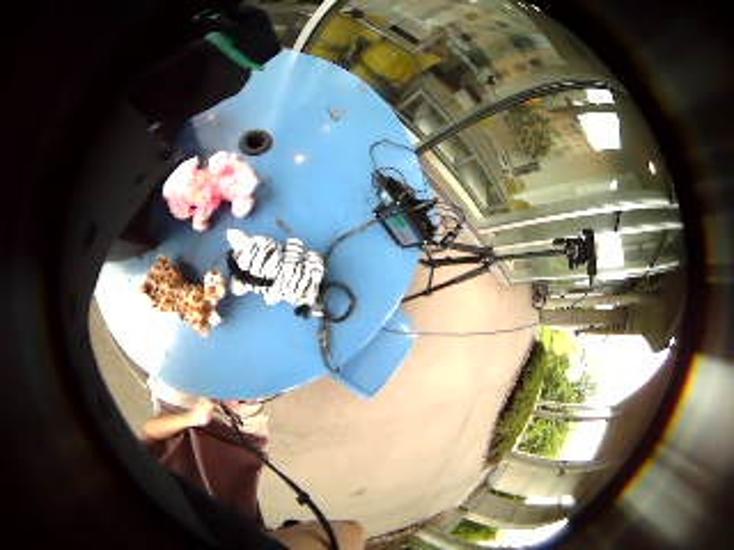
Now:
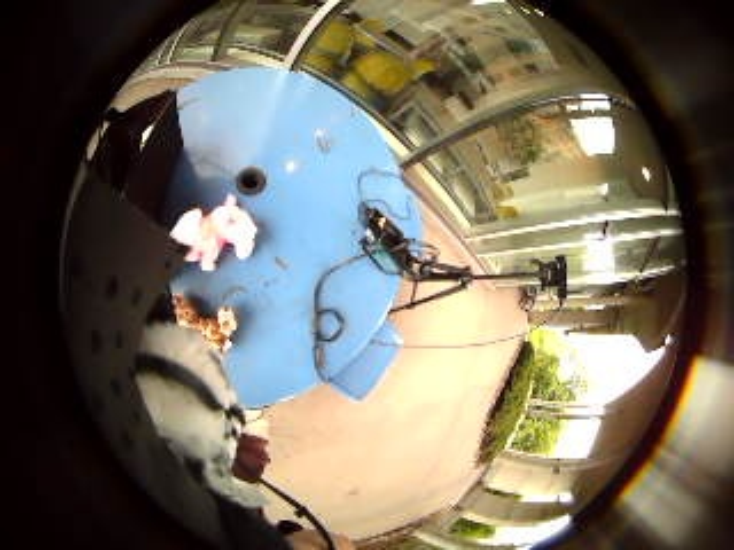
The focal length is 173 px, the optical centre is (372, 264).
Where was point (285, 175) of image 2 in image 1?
[293, 138]
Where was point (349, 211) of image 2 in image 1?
[363, 179]
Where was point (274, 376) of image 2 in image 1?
[270, 362]
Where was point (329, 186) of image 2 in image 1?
[340, 152]
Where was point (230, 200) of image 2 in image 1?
[233, 159]
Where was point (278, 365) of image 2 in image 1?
[276, 348]
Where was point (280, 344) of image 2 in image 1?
[279, 322]
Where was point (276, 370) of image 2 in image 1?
[273, 353]
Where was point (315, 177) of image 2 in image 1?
[325, 142]
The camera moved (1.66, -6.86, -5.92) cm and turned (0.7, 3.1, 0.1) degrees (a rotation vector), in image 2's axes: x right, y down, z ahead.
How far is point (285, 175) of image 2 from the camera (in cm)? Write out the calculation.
Same point in image 1: (293, 138)
Lens distortion: too large to triangulate
Depth ~ 38.1 cm
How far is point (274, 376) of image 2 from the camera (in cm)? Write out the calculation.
Same point in image 1: (270, 362)
Lens distortion: too large to triangulate
Depth ~ 32.3 cm
